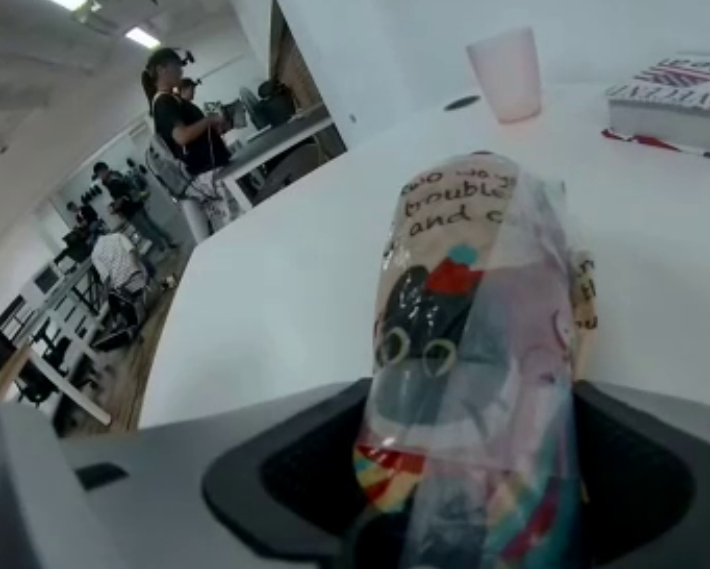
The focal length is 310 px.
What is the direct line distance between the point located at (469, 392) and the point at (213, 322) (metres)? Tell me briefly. 0.270 m or so.
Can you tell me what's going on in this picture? A gripper is holding a colourful item in clear plastic, printed with a cartoon face and handwriting-style words, over a white table in a room where several people are working.
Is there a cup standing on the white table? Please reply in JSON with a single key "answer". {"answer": "yes"}
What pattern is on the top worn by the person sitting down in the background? Black and white checks
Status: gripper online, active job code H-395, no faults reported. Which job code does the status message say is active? H-395
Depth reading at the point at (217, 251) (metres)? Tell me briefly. About 0.456 m.
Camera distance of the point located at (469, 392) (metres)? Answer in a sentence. I'd say 0.067 m.
